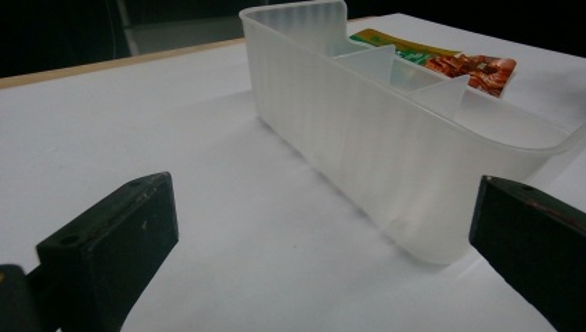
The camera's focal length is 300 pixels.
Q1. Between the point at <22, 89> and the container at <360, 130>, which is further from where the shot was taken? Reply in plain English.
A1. Comparing the container at <360, 130> with the point at <22, 89>, the object at greater depth is the point at <22, 89>.

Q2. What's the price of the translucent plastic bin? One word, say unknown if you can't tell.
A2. Unknown

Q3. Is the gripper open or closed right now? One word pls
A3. Open

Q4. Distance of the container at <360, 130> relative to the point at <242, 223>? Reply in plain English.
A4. The straight-line distance between the point at <242, 223> and the container at <360, 130> is 9.6 centimetres.

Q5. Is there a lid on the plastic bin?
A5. No, the top of the bin is uncovered.

